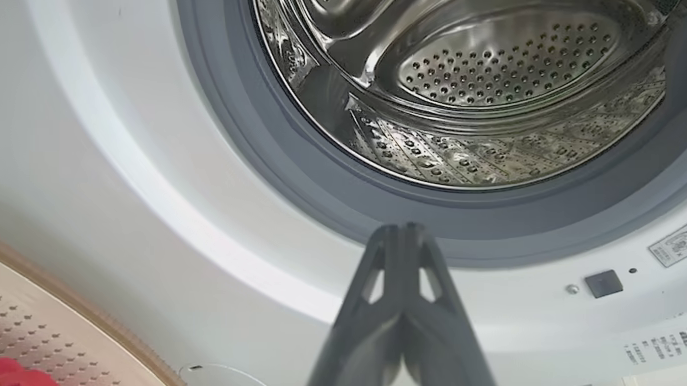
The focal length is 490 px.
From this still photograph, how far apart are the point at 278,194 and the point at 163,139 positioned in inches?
3.47

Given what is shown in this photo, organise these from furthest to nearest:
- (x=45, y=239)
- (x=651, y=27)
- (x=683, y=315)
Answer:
(x=651, y=27) > (x=45, y=239) > (x=683, y=315)

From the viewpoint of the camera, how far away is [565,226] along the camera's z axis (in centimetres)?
33.0

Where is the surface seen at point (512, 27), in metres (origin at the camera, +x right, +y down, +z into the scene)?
(0.224, -0.220, 0.636)

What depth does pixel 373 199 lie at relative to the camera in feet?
1.284

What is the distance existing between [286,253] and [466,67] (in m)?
0.419

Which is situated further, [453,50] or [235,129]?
[453,50]

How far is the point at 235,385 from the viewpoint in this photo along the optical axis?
1.719 ft

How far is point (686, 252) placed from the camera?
1.030 ft

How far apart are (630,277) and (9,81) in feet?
1.475

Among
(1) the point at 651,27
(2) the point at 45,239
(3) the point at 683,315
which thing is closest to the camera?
(3) the point at 683,315

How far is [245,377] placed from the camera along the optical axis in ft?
1.667

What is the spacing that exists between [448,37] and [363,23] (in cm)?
11.7

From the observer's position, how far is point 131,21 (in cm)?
32.1

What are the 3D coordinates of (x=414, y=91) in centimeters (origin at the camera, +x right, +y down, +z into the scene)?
(10.5, -15.0, 72.4)

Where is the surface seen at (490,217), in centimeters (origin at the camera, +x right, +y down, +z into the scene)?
(11.6, 1.9, 37.8)

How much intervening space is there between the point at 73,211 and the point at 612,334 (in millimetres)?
429

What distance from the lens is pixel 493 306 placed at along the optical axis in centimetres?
39.1

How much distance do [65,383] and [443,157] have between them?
19.23 inches

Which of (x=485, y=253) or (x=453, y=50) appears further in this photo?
(x=453, y=50)

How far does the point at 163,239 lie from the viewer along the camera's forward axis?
0.404 metres

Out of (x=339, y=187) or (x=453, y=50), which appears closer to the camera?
(x=339, y=187)

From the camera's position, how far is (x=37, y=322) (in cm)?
41.2
